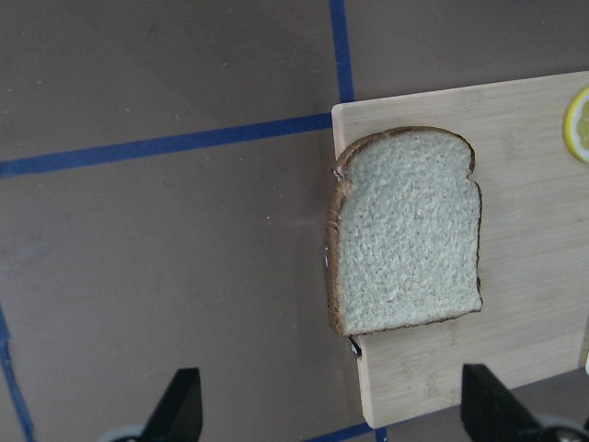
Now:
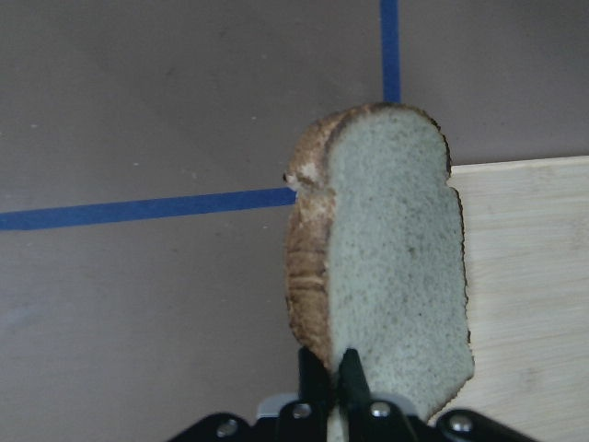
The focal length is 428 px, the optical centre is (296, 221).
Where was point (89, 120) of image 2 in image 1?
[83, 73]
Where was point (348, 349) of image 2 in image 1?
moved
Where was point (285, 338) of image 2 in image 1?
[268, 256]
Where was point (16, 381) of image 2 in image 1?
[37, 309]
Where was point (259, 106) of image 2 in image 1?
[226, 53]
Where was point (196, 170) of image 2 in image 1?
[178, 112]
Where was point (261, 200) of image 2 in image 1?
[236, 135]
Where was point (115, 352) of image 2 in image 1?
[122, 277]
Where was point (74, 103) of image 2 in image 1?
[68, 59]
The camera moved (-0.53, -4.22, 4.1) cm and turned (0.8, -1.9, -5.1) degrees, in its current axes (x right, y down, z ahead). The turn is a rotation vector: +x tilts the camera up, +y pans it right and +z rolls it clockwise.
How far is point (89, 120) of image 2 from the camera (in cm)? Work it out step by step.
Match in image 1: (83, 73)
Lens distortion: small
With the camera's turn undone = (83, 73) rotated by (-0.8, 1.9, 5.1) degrees = (115, 65)
Parallax in y = 65 − 120 = -55 px
Pixels from centre = 65 − 221 = -156 px
Depth = (focal length × move down − pixels from centre × move ahead) ÷ parallax = (428 × (-4.22) − (-156) × 4.1) ÷ (-55) = (-1806.16 − (-639.6)) ÷ (-55) = -1166.56 ÷ (-55) = 21.2 cm
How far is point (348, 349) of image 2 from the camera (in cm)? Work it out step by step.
Match in image 1: it moved, so can't triangulate
Estimated depth ≈ 14.9 cm
